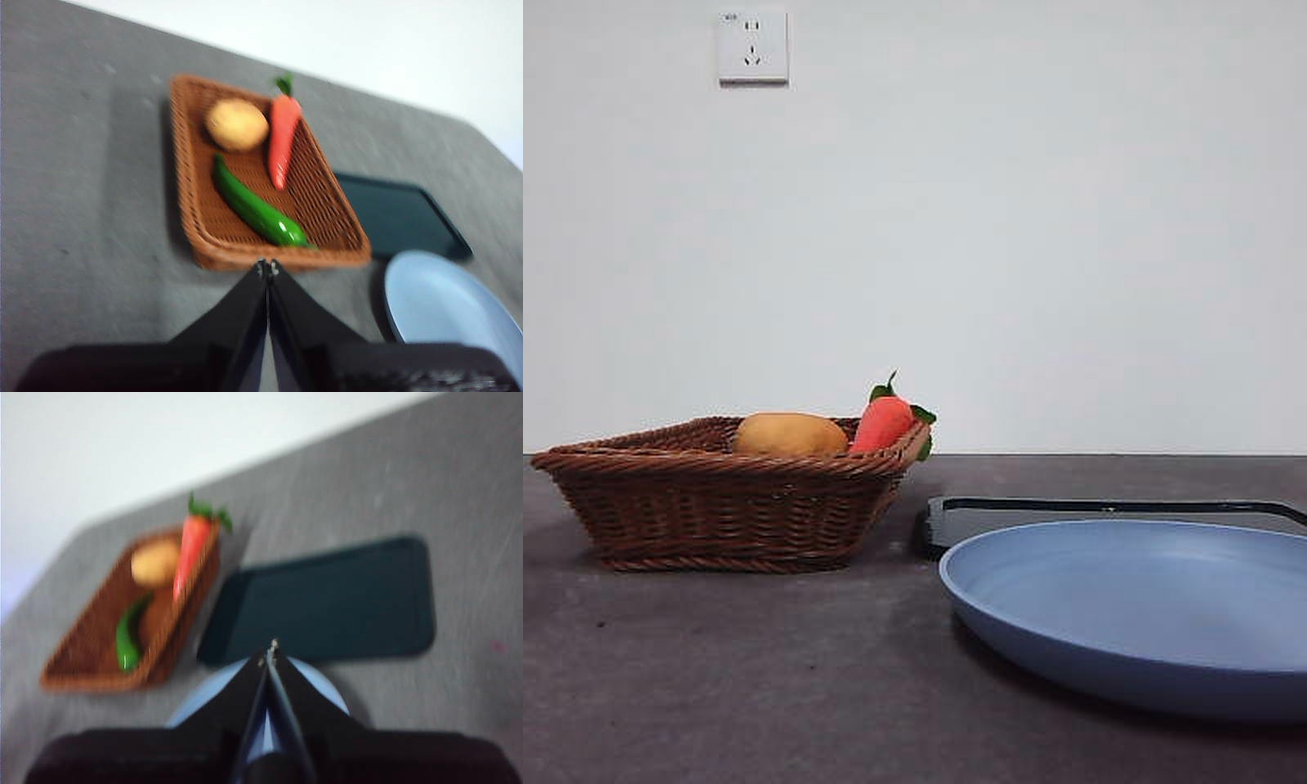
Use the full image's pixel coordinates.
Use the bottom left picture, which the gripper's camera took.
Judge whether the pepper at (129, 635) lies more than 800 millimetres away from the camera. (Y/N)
N
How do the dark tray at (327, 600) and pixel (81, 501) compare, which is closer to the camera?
dark tray at (327, 600)
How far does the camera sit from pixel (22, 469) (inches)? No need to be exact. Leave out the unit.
34
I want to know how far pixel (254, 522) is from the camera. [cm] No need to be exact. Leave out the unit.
60
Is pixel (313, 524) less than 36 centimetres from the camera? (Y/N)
N
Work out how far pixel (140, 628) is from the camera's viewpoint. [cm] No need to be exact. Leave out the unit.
53
